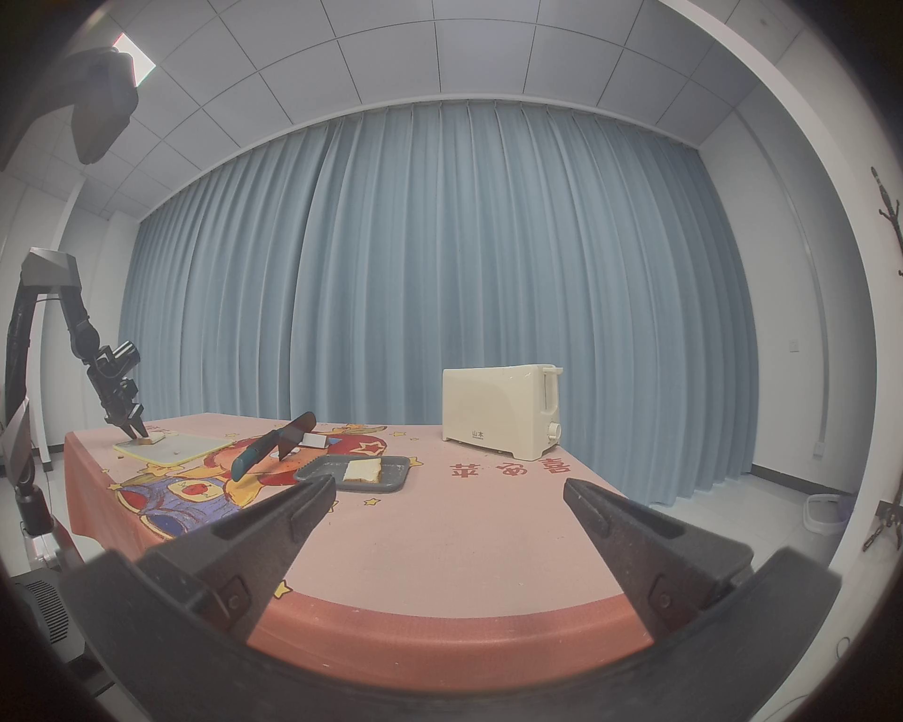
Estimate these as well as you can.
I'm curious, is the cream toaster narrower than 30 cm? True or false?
true
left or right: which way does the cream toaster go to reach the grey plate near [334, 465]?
left
